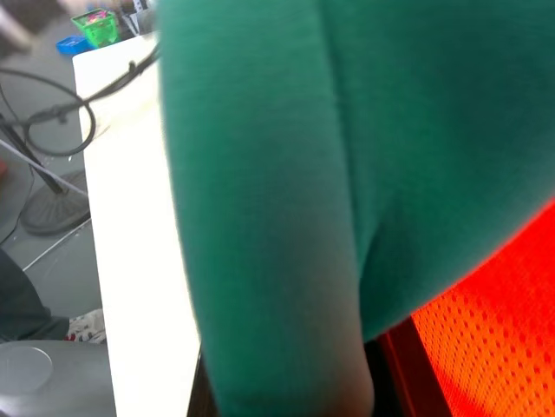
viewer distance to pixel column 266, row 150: 52mm.
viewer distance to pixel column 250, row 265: 51mm.
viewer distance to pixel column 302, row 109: 53mm.
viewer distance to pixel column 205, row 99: 52mm.
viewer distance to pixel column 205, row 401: 56mm.
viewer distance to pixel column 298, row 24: 53mm.
